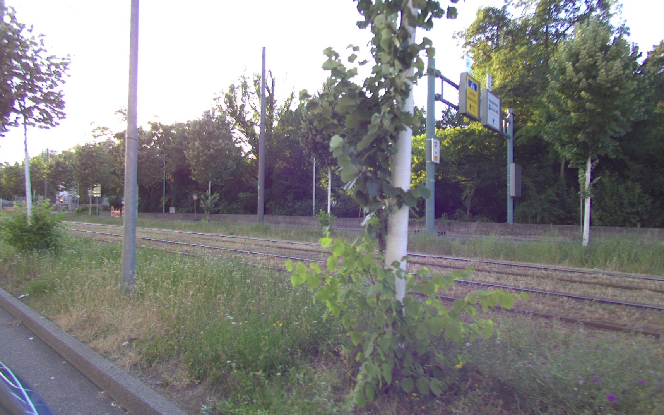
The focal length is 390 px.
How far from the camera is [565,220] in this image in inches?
911

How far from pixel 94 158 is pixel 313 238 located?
101ft

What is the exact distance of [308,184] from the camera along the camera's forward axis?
1415 inches

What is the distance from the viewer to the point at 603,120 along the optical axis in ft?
36.2

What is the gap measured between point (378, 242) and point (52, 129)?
1001cm

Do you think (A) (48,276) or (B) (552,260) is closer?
(A) (48,276)

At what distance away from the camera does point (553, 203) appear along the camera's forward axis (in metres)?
24.3

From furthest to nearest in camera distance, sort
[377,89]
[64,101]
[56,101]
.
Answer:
[64,101], [56,101], [377,89]

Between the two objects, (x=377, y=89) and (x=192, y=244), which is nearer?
(x=377, y=89)

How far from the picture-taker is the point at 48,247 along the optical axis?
9371 mm

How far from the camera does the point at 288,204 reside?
119 ft

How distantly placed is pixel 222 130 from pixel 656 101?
20.8 metres

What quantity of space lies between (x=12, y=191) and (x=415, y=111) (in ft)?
233

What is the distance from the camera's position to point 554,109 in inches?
493

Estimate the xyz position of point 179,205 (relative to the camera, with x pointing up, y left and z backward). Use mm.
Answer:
(231, 19224, -48462)

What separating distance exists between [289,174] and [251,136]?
5396mm

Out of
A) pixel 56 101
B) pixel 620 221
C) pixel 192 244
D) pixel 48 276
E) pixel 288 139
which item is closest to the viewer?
pixel 48 276

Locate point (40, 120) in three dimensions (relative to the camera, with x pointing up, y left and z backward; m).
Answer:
(2.09, 7.24, -9.44)

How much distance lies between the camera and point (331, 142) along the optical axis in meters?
16.9

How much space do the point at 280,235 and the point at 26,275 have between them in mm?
10494

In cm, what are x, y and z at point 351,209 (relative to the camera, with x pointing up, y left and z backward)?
(-17, -172, -3379)

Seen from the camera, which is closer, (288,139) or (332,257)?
(332,257)

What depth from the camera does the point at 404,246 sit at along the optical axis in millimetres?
13215
